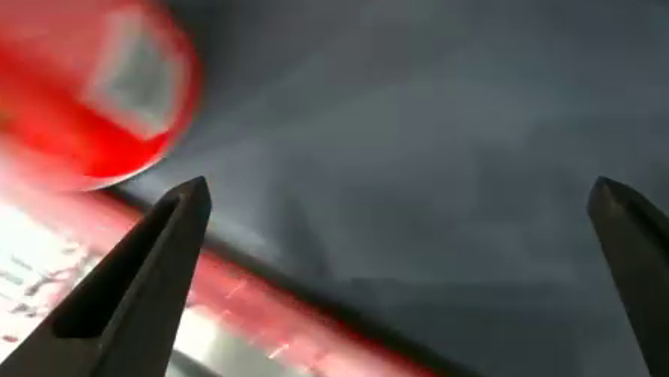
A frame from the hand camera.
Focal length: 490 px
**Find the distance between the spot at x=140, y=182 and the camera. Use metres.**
0.169 m.

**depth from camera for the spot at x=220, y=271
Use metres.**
0.157 m.

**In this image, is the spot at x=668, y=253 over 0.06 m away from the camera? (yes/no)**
Yes.

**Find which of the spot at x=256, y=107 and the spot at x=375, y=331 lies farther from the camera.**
The spot at x=256, y=107.

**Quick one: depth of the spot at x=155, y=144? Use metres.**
0.158 m.

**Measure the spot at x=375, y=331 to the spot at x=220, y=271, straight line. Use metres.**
0.052 m.

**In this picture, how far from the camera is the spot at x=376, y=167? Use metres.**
0.161 m.

